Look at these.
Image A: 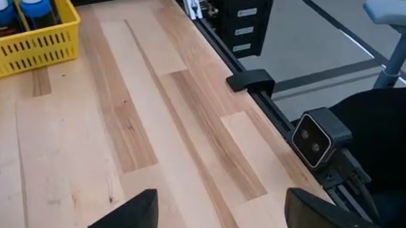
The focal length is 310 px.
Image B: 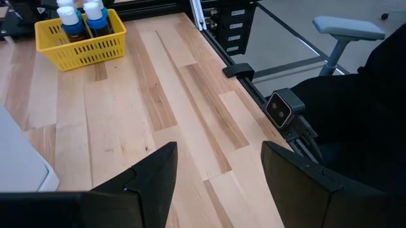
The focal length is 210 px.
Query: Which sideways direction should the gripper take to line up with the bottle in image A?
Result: left
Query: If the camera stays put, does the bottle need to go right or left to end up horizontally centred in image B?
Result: right
